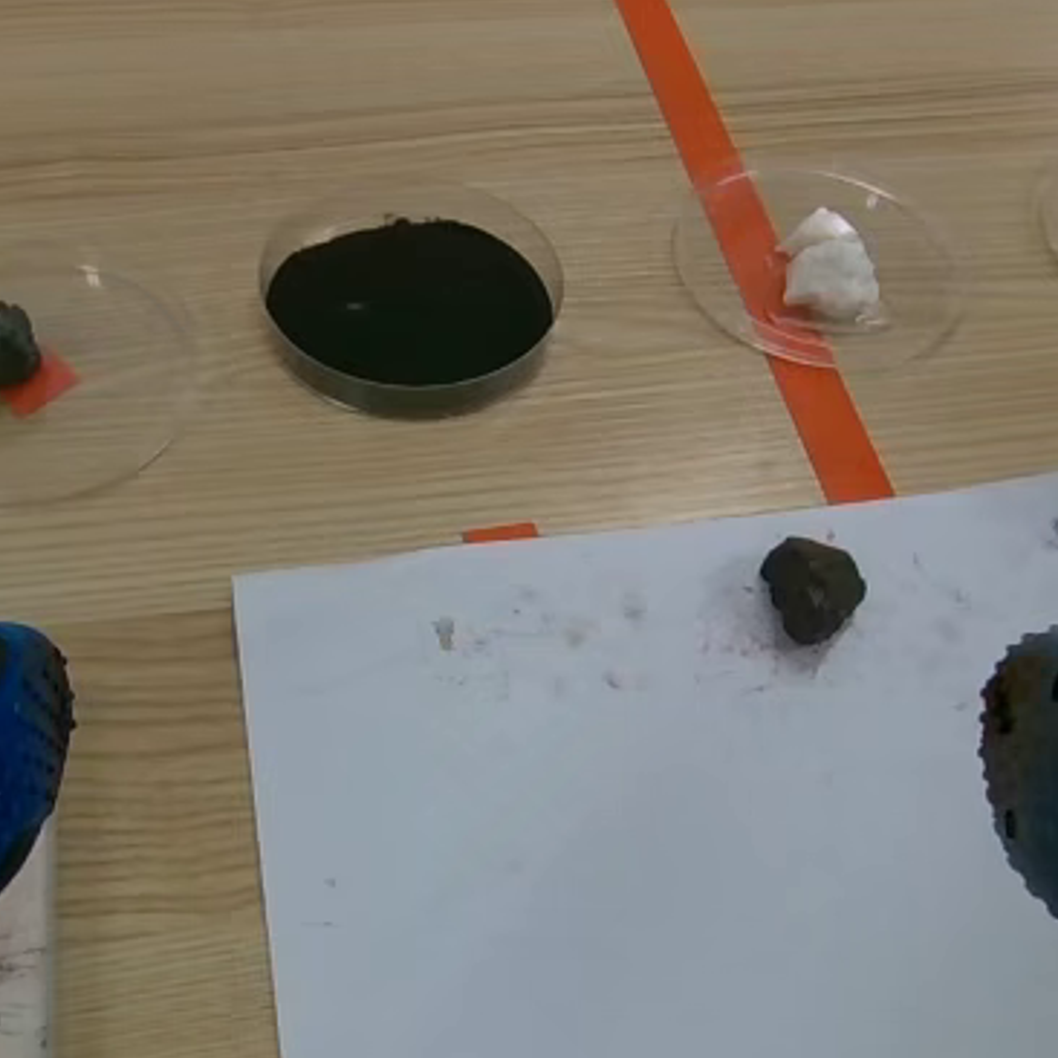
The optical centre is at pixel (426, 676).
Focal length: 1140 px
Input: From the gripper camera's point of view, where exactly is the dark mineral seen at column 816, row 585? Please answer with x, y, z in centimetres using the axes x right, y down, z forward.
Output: (9.5, -2.2, 27.6)
